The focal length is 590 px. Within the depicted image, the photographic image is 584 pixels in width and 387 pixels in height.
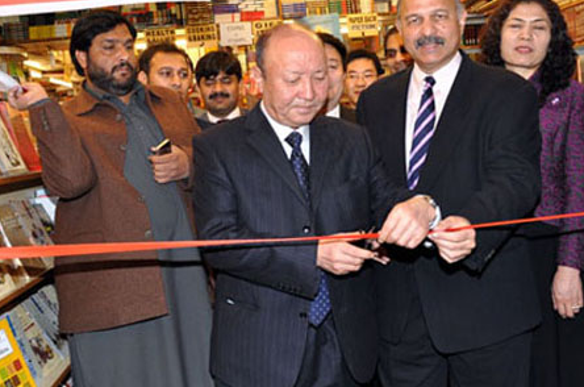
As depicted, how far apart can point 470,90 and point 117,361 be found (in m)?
1.62

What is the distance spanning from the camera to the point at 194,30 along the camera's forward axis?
7587mm

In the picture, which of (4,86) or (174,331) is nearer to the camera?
(4,86)

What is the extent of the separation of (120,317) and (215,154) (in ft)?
2.43

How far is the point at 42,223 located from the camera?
2.87 m

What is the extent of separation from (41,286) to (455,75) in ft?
7.00

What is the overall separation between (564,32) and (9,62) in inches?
195

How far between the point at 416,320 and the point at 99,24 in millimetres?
1647

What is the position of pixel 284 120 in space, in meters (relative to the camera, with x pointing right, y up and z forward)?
(-0.02, 0.23, 1.87)

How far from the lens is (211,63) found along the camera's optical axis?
337cm

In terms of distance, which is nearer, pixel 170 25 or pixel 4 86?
pixel 4 86

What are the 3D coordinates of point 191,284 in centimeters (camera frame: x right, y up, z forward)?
(-40, -36, 236)

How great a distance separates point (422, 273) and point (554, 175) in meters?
0.72

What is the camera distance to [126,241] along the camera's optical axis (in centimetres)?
217

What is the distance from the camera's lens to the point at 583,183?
2.27 meters

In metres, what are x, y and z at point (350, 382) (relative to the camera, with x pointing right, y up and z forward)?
(0.19, -0.61, 1.93)

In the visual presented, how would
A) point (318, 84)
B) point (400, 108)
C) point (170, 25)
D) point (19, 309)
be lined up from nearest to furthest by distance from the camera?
1. point (318, 84)
2. point (400, 108)
3. point (19, 309)
4. point (170, 25)

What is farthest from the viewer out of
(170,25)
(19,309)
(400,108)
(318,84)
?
(170,25)

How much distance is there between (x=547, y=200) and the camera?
230 centimetres

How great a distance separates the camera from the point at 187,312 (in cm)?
235

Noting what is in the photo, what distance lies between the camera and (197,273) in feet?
7.79

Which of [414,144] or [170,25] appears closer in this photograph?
[414,144]

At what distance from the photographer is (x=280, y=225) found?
182 cm
